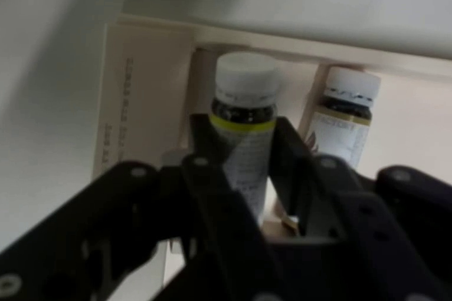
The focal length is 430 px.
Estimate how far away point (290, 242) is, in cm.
9.6
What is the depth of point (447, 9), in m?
0.211
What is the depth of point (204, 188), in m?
0.110
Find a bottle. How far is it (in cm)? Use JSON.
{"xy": [247, 142], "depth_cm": 15.1}
